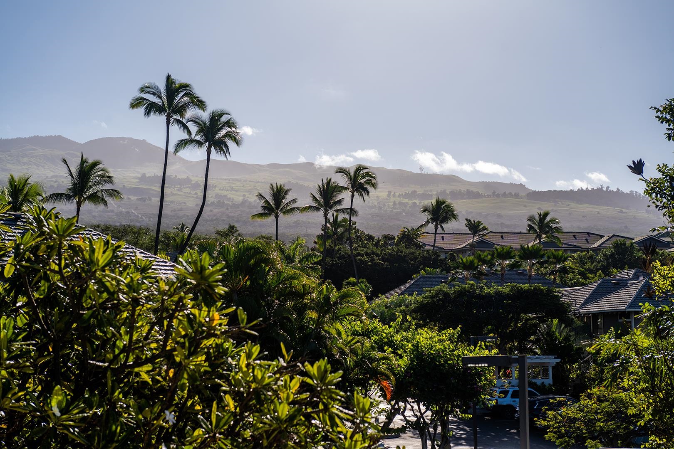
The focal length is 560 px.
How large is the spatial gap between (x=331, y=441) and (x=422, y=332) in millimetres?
11719

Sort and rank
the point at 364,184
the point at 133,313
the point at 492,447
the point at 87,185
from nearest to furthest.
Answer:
the point at 133,313 → the point at 492,447 → the point at 87,185 → the point at 364,184

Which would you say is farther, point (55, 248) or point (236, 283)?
point (236, 283)

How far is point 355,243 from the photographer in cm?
7262

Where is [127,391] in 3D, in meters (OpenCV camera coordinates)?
(-1.28, 1.02, 3.39)

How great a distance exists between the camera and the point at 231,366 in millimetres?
3129

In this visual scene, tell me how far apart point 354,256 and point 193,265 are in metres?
52.9

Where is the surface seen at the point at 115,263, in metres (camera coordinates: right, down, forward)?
(-1.31, 0.23, 3.31)

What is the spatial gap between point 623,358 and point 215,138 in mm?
30758

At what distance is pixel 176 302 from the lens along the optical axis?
10.2 feet

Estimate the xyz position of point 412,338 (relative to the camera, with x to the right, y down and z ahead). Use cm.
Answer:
(206, 311, 1527)

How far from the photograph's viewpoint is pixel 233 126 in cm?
3694

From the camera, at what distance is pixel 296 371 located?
315cm

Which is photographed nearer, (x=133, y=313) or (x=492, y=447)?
(x=133, y=313)

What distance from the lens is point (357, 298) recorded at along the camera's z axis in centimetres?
1580

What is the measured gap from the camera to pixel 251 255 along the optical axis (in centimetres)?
1387

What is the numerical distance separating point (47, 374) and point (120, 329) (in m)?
0.68

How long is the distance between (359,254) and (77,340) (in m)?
55.9

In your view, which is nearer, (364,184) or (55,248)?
(55,248)

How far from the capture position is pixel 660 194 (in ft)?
28.6

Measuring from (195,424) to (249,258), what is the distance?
1068 cm

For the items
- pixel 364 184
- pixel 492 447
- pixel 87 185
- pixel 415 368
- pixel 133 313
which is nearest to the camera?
pixel 133 313

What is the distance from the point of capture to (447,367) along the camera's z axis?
13.5 metres
